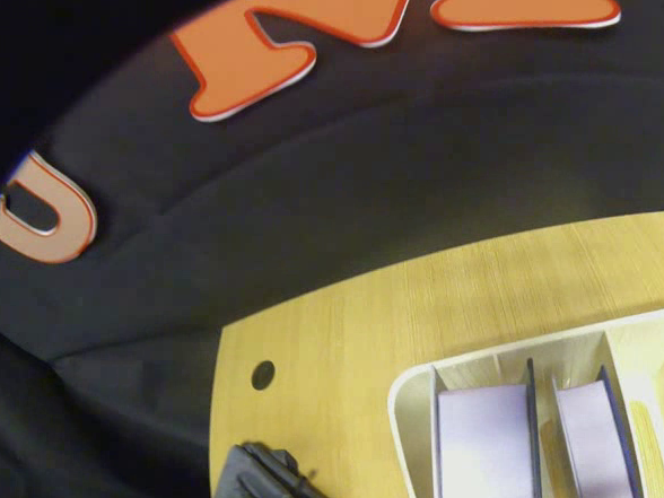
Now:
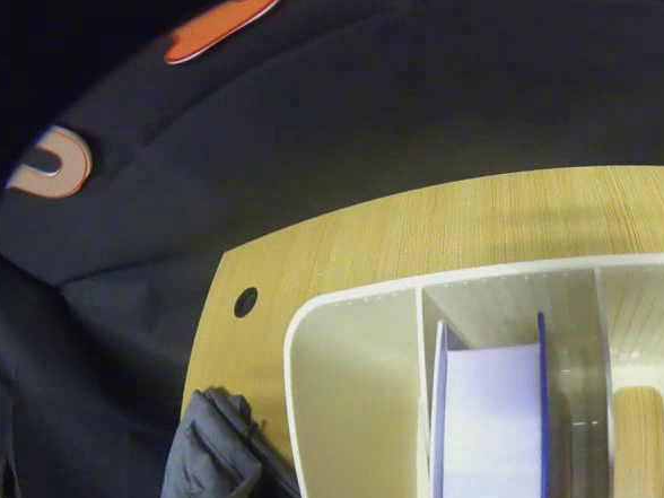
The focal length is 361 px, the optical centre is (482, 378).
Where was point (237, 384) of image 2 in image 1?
[275, 443]
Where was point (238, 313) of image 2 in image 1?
[257, 386]
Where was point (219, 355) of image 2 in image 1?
[243, 428]
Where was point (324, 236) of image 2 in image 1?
[333, 307]
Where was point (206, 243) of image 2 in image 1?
[203, 318]
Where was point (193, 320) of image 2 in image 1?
[203, 395]
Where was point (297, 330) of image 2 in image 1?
[404, 393]
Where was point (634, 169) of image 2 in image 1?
[590, 225]
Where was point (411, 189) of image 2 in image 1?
[408, 260]
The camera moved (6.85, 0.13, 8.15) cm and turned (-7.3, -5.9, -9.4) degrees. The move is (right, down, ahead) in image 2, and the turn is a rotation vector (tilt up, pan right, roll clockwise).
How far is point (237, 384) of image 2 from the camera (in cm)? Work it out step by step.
Match in image 1: (275, 443)
Lens distortion: too large to triangulate
Depth by eye: about 41.3 cm
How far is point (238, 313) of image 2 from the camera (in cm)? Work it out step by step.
Match in image 1: (257, 386)
Lens distortion: too large to triangulate
Depth by eye: about 44.6 cm
